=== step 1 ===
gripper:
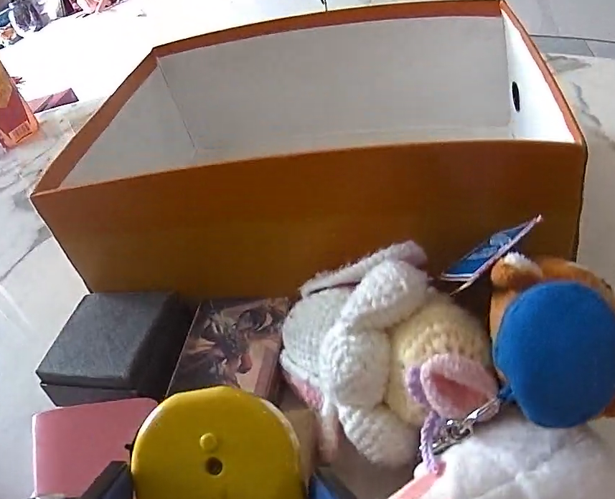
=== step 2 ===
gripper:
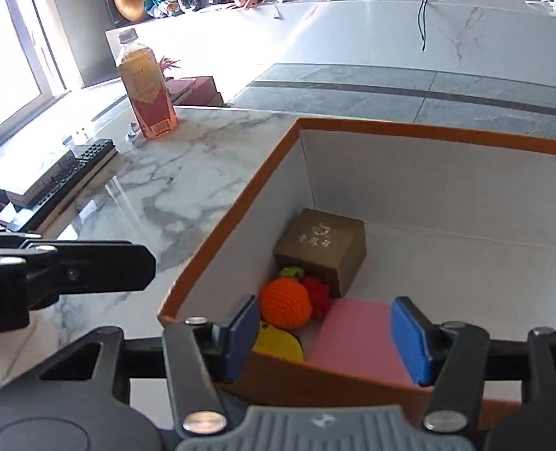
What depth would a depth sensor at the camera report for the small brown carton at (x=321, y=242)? 33.0 centimeters
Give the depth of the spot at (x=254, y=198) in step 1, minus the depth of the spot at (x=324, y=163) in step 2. -10.0 centimeters
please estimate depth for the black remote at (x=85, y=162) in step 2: 60.1 centimeters
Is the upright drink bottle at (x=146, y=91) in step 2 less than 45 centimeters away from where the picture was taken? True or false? false
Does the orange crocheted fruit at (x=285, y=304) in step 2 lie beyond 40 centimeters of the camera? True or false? false
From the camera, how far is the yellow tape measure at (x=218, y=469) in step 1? 12.0 centimeters
